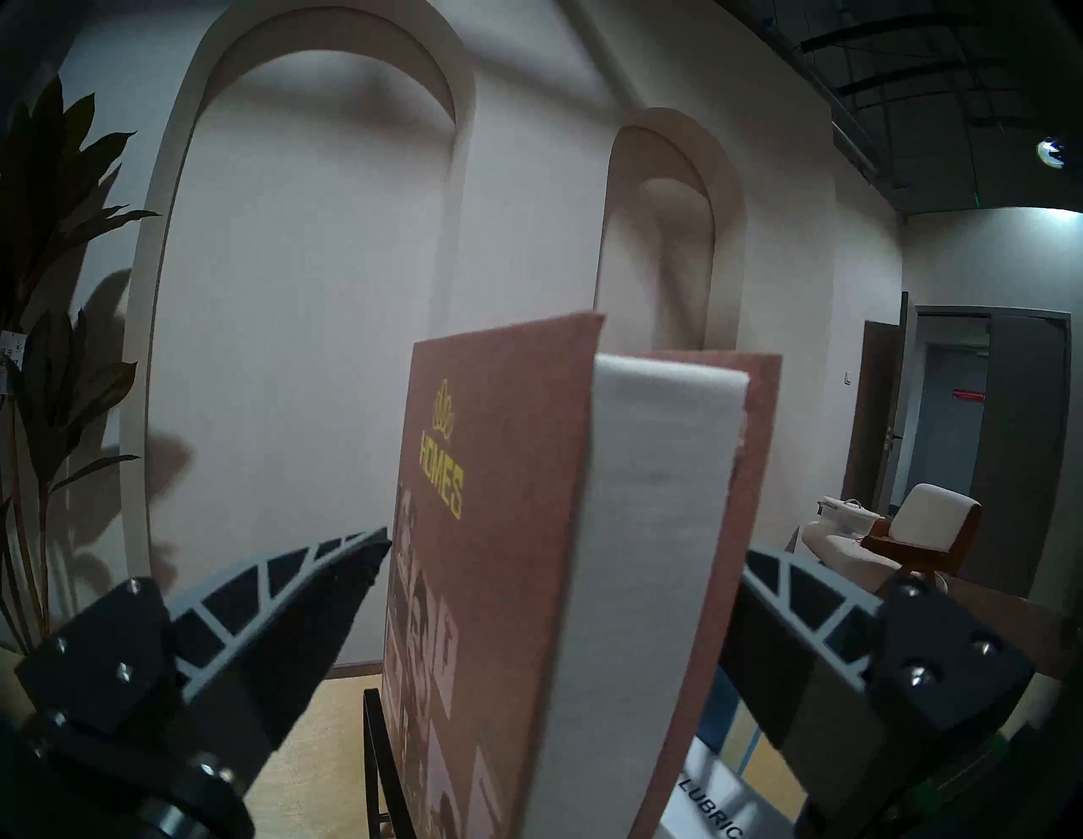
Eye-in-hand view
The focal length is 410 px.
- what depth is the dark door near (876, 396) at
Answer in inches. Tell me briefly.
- The camera is 114.5 inches from the dark door near (876, 396).
